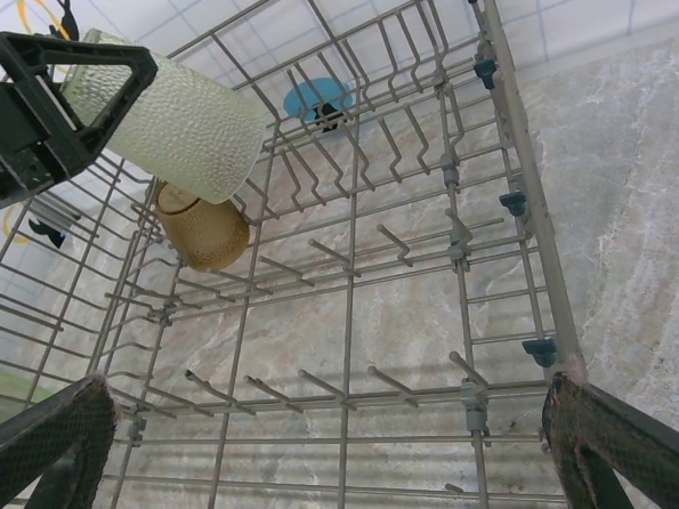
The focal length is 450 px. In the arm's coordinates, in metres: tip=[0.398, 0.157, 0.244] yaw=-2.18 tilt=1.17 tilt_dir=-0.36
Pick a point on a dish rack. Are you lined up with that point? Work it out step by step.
Dish rack: at (390, 289)
Going straight down, the gripper lands at: (534, 506)
Gap right in the picture ≈ -0.072 m
Gap up in the picture ≈ 0.164 m
Picture right, in the arm's axes = (cos(yaw), sin(yaw)) = (cos(-2.18), sin(-2.18)) = (-0.572, -0.820)
Picture up, in the arm's axes = (-sin(yaw), cos(yaw)) = (0.820, -0.572)
Move = gap right · picture right + gap up · picture up = -0.072 · (-0.572, -0.820) + 0.164 · (0.820, -0.572) = (0.176, -0.035) m
New position = tip + move = (0.398, 0.157) + (0.176, -0.035) = (0.574, 0.122) m
Length of the move = √(0.176² + (-0.035)²) = 0.179 m
Lined up (within 0.02 m)? 0.179 ≥ 0.02, so no
